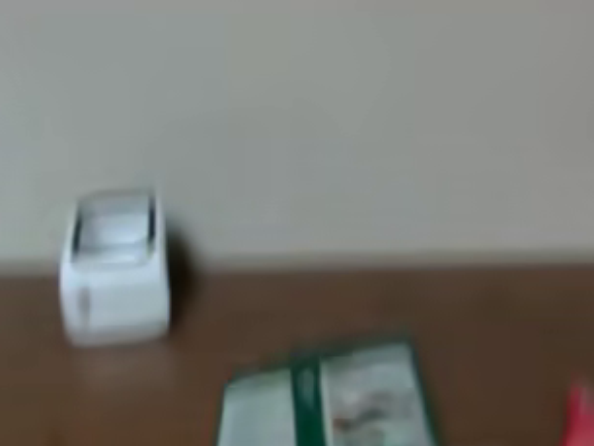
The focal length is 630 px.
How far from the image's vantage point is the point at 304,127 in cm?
59.2

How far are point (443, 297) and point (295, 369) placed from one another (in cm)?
18.2

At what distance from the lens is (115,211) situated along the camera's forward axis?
1.886 ft

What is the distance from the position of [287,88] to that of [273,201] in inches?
4.37

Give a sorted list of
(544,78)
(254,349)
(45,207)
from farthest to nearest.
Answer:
(45,207) → (544,78) → (254,349)

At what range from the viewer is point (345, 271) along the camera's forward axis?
0.62 meters

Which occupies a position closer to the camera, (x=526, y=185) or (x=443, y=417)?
(x=443, y=417)

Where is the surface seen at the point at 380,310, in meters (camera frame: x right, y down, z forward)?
(0.072, 0.076, 0.544)

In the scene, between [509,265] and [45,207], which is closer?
[509,265]

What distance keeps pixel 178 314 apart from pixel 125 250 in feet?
0.25

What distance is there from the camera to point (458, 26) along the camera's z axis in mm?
546

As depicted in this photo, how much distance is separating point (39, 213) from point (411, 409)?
461 millimetres

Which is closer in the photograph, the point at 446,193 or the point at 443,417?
the point at 443,417

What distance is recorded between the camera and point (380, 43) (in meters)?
0.56

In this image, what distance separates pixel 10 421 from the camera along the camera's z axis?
1.428 feet

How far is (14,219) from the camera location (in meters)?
0.66

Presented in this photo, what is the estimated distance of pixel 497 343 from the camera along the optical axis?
48.4 centimetres

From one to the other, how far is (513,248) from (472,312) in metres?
0.12

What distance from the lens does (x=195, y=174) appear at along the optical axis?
24.46 inches

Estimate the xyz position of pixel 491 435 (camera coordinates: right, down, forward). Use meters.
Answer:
(0.120, 0.131, 0.389)

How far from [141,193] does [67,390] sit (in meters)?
0.23

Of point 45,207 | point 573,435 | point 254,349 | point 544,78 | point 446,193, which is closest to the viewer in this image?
point 573,435

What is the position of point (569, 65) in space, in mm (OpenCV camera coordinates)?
(234, -135, 548)
